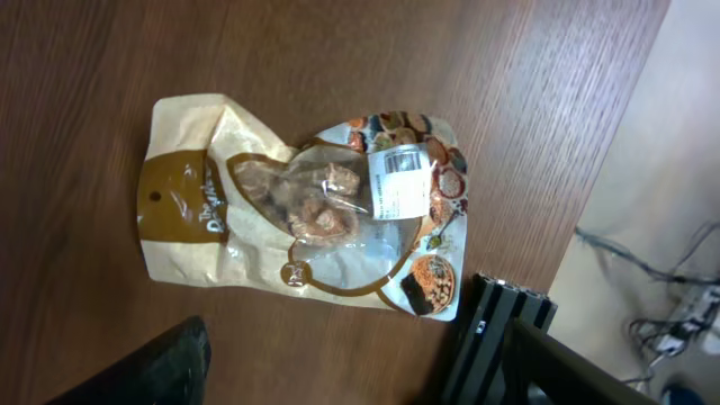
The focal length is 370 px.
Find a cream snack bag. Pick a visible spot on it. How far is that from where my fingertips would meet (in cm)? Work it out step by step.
Where the fingertips would meet: pixel (356, 335), depth ≈ 9.5 cm
Cream snack bag: pixel (329, 223), depth ≈ 25.1 cm
Forward = object depth − fingertip depth = 25.1 − 9.5 = 15.6 cm
Right of the fingertips ≈ -1.9 cm
Down from the fingertips ≈ -2.0 cm
Straight-line distance = √(forward² + right² + down²) = √(15.6² + (-1.9)² + (-2.0)²) = 15.8 cm
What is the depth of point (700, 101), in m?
0.980
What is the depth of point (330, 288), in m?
0.279
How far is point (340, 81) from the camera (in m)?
0.272
